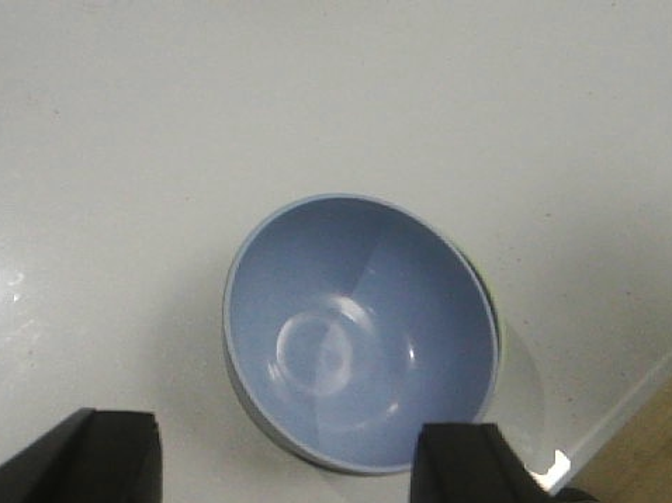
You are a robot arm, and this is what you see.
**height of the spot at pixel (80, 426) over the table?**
26.7 centimetres

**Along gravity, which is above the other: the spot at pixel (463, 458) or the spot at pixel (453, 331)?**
the spot at pixel (463, 458)

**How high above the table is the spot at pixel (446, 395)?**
3.6 centimetres

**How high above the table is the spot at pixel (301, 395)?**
3.4 centimetres

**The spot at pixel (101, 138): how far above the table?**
0.0 centimetres

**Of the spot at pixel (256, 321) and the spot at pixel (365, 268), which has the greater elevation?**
the spot at pixel (256, 321)

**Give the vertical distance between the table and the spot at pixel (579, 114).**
0.0 centimetres

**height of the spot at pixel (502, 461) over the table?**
27.2 centimetres

